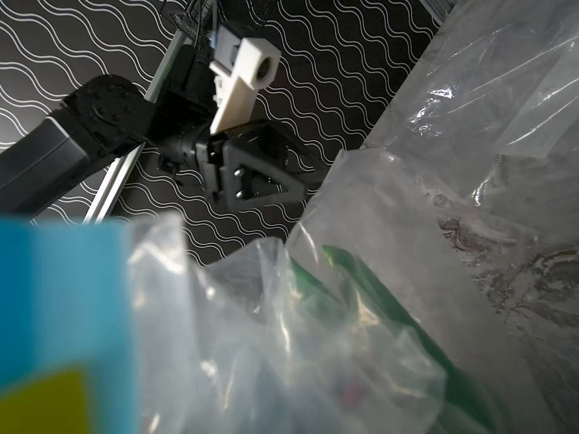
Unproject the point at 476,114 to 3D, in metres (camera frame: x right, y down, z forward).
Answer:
(0.236, -0.120, 0.306)

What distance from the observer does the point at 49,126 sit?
231mm

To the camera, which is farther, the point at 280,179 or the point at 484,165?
the point at 484,165

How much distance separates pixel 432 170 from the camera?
0.323 m

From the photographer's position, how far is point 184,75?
0.921 feet

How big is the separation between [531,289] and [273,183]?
22.4 centimetres

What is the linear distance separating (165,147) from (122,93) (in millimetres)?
62

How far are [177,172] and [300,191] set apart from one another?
0.169 meters

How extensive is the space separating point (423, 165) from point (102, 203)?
1.947 feet

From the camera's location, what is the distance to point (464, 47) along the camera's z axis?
0.387 meters

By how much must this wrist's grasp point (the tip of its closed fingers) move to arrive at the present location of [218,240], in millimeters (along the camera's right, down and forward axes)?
(-174, 3, 496)

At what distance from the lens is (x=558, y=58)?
0.251 m

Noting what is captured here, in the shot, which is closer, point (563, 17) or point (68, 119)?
point (68, 119)

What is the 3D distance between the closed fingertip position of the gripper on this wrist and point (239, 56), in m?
0.199

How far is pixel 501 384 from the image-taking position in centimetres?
17.8

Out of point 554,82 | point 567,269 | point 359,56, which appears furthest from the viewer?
point 359,56

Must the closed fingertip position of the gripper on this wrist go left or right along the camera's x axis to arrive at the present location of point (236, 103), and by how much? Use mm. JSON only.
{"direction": "left", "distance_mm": 49}

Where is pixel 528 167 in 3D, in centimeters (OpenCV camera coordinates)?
(22.4, -4.3, 22.9)

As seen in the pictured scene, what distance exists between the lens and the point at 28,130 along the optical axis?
0.450 meters

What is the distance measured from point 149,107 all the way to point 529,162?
0.382 metres

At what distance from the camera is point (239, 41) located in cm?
18.7

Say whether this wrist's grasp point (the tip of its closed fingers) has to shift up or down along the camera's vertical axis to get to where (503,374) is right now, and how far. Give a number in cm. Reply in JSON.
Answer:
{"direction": "down", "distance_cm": 5.8}

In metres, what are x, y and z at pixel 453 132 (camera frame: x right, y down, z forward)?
(0.219, -0.106, 0.325)

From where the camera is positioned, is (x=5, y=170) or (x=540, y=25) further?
(x=540, y=25)

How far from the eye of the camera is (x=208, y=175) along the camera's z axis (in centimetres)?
23.0

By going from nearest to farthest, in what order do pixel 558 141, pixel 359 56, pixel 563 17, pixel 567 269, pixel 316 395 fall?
pixel 316 395 < pixel 567 269 < pixel 558 141 < pixel 563 17 < pixel 359 56

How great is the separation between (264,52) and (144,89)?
1.305ft
